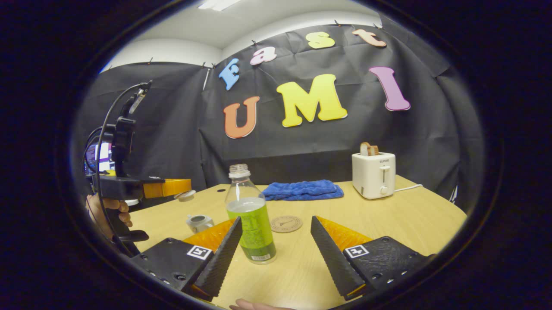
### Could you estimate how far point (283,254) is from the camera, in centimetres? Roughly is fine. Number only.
20

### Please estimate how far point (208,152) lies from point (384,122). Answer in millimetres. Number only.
1283

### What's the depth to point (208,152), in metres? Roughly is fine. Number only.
1.12

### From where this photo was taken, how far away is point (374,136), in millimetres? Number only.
510

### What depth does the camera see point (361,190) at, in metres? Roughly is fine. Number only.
0.41

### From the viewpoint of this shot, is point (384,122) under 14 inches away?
no

